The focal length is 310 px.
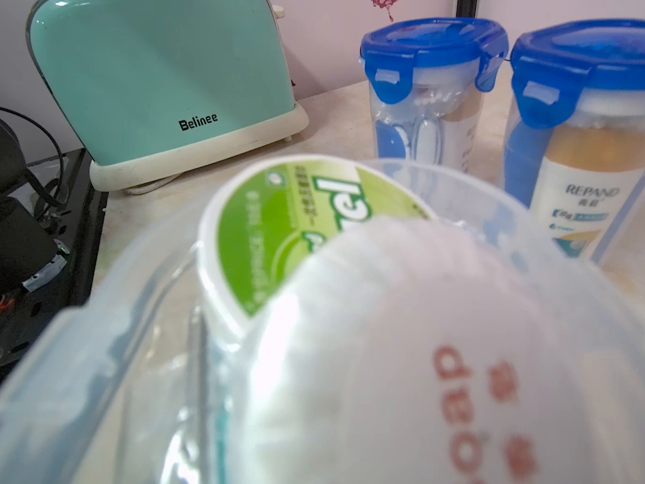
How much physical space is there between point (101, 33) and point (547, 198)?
41.5cm

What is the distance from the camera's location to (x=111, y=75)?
0.347 m

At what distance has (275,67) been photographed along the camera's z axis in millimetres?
395

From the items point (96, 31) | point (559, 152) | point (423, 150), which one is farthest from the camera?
point (96, 31)

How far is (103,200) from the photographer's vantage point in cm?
41.4

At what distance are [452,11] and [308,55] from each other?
33.6cm

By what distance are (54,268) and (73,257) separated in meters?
0.024

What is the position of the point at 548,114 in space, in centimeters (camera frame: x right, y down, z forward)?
(10.3, -5.4, 13.4)

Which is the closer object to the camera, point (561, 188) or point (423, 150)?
point (561, 188)

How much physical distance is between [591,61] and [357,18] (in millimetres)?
574

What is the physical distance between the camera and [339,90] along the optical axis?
585 millimetres

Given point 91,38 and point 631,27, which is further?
point 91,38

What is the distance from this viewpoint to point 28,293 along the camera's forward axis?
29.2 centimetres

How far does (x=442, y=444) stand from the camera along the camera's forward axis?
0.258ft

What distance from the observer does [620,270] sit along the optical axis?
217 millimetres

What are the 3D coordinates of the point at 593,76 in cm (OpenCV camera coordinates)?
(11.0, -6.2, 11.7)

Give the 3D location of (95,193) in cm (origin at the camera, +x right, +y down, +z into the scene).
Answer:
(-28.4, -5.7, 42.2)

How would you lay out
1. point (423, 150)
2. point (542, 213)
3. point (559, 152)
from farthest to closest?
point (423, 150) > point (542, 213) > point (559, 152)

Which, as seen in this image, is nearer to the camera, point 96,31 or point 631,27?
point 631,27

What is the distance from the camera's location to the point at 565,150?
141 mm

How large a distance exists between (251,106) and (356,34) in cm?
33.2

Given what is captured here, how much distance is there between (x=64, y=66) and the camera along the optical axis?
13.14 inches

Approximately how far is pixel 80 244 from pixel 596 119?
0.428 metres
